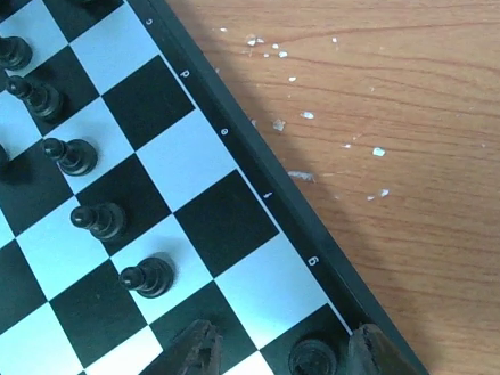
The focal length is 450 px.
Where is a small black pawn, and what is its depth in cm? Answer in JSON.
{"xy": [75, 157], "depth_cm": 18.0}
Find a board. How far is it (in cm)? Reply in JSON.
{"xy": [56, 337], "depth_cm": 17.8}
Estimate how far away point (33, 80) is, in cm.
20.0
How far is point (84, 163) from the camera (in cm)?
18.4
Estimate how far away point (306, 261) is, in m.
0.170
